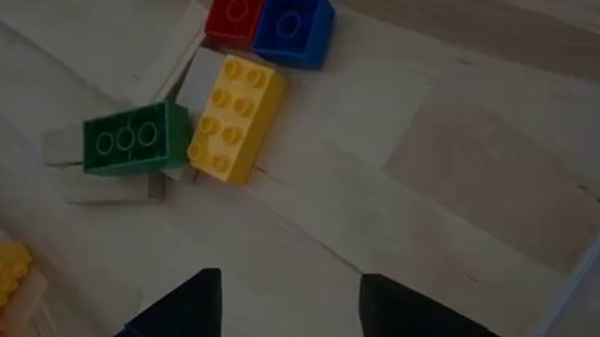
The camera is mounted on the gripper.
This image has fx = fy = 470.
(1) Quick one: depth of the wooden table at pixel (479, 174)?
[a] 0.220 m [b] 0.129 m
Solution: a
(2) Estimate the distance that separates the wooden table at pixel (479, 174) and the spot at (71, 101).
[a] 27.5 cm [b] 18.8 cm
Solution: a
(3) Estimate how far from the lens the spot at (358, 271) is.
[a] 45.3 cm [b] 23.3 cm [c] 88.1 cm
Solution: b
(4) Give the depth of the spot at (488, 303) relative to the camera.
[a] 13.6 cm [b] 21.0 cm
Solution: b
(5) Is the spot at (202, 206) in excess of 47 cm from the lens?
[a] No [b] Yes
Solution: a
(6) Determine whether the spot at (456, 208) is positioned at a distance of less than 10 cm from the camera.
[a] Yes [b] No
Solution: b
